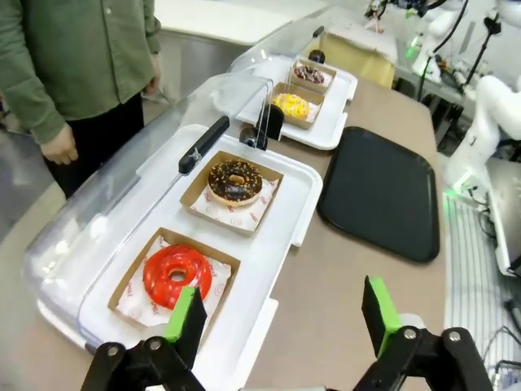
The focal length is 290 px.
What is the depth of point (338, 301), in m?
0.423
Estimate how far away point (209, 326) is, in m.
0.361
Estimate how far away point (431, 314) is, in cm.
42.9
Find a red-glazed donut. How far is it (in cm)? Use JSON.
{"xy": [180, 258], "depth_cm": 38.0}
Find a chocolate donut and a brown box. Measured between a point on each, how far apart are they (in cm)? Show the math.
Chocolate donut: pixel (234, 179), depth ≈ 50.0 cm
Brown box: pixel (194, 191), depth ≈ 47.6 cm
Offset in the image plane ≈ 6.7 cm
Depth offset = 50.0 - 47.6 = 2.4 cm
Total distance = √(offset in the image plane² + depth offset²) = √(6.7² + 2.4²) = 7.1 cm
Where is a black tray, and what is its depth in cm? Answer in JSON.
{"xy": [378, 199], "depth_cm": 57.4}
